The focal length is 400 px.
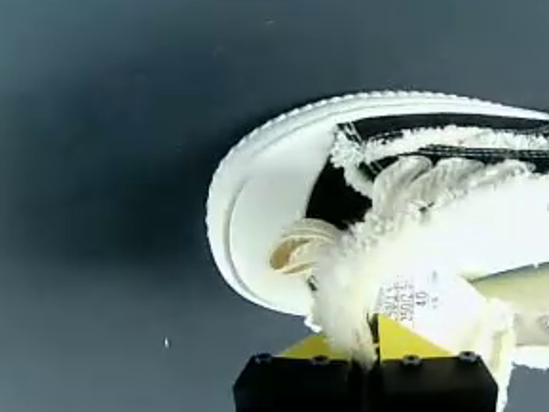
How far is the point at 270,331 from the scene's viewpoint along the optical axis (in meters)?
0.215

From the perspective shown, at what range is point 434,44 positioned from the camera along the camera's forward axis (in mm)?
177

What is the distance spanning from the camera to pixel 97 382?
0.240 meters

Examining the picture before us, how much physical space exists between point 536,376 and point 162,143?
26.6 centimetres

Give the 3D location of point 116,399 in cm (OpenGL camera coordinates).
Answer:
(-11.5, -13.2, -24.1)

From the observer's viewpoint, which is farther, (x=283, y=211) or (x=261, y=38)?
(x=261, y=38)

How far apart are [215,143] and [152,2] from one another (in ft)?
0.282

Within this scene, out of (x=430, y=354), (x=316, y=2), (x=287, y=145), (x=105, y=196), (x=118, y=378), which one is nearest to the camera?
(x=430, y=354)

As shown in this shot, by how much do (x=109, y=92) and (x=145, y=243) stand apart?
3.32 inches

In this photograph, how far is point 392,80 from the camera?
7.22 inches

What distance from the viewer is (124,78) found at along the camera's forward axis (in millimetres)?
201

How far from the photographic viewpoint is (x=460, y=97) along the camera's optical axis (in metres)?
0.177

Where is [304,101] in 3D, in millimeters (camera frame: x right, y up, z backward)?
(14, 51, -191)

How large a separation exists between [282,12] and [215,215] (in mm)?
105

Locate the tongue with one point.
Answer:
(422, 300)

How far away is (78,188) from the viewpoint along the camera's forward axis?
8.46 inches

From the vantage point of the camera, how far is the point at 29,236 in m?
0.226

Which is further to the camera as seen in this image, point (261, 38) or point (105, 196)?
point (105, 196)
